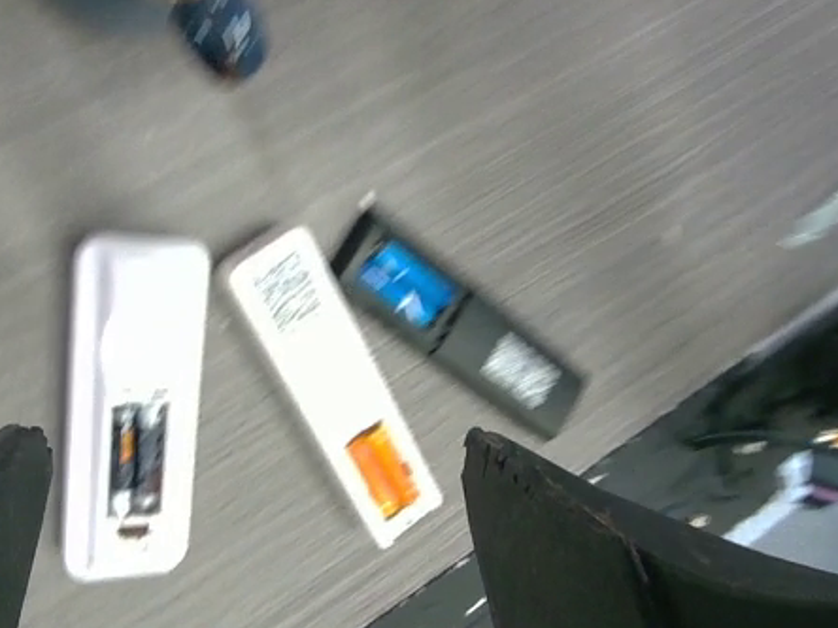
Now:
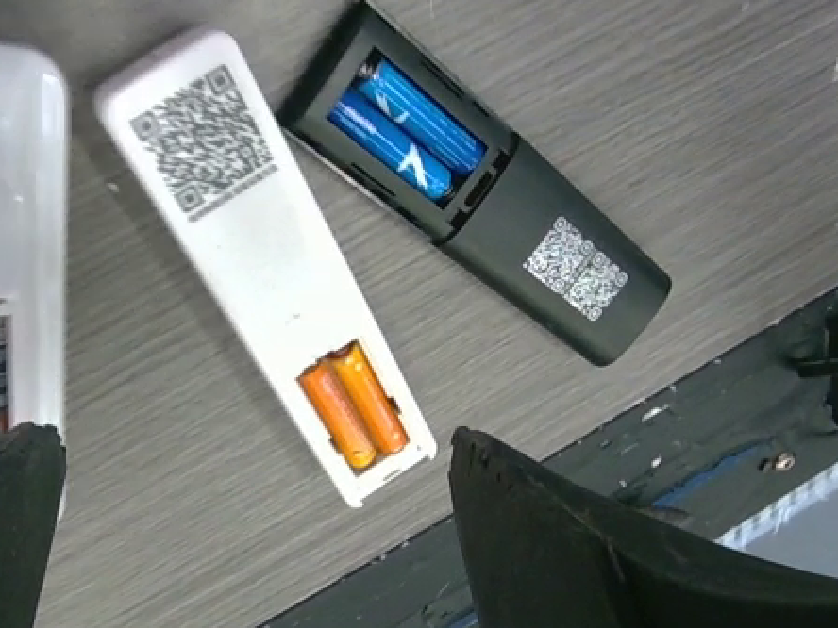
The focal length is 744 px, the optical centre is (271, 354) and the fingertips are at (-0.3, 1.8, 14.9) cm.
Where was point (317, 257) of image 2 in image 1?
[355, 363]
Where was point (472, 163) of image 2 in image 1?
[447, 301]
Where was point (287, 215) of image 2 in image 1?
[336, 336]
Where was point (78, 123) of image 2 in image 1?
[211, 283]
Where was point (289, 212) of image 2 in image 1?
[337, 334]
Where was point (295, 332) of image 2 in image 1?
[341, 415]
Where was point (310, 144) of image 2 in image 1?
[346, 293]
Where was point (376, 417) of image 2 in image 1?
[396, 477]
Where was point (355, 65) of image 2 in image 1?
[371, 244]
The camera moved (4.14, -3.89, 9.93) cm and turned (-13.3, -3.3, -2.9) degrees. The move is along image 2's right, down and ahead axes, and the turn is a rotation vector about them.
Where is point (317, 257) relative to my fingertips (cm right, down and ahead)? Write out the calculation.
Match in image 1: (355, 363)
Lens distortion: small
Corrected for the turn = (355, 363) rotated by (13.3, 3.3, 2.9) degrees = (405, 193)
Disparity in x = 405 − 317 = 88 px
Pixels from centre = 405 − 271 = 134 px
Depth = (focal length × move right − pixels from centre × move ahead) ÷ disparity = (744 × 4.14 − 134 × 9.93) ÷ 88 = (3080.16 − 1330.62) ÷ 88 = 1749.54 ÷ 88 = 19.9 cm
Right of the camera = (x − centre x) × depth ÷ focal length = (317 − 271) × 19.9 ÷ 744 = 1.2 cm
Down from the camera = (y − centre y) × depth ÷ focal length = (257 − 354) × 19.9 ÷ 744 = -2.6 cm
From the fingertips = (right, down, depth) − fingertips = (1.2, -2.6, 19.9) − (-0.3, 1.8, 14.9) = (1.5, -4.4, 5.0) cm
Between the fingers? no
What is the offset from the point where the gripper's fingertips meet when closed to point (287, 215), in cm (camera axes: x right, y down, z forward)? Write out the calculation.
Match in image 1: (336, 336)
Lens distortion: small
Corrected for the turn = (336, 336) rotated by (13.3, 3.3, 2.9) degrees = (388, 163)
Disparity in x = 388 − 287 = 101 px
Pixels from centre = 388 − 271 = 117 px
Depth = (focal length × move right − pixels from centre × move ahead) ÷ disparity = (744 × 4.14 − 117 × 9.93) ÷ 101 = (3080.16 − 1161.81) ÷ 101 = 1918.35 ÷ 101 = 19.0 cm
Right of the camera = (x − centre x) × depth ÷ focal length = (287 − 271) × 19.0 ÷ 744 = 0.4 cm
Down from the camera = (y − centre y) × depth ÷ focal length = (215 − 354) × 19.0 ÷ 744 = -3.5 cm
From the fingertips = (right, down, depth) − fingertips = (0.4, -3.5, 19.0) − (-0.3, 1.8, 14.9) = (0.7, -5.3, 4.1) cm
Between the fingers? no
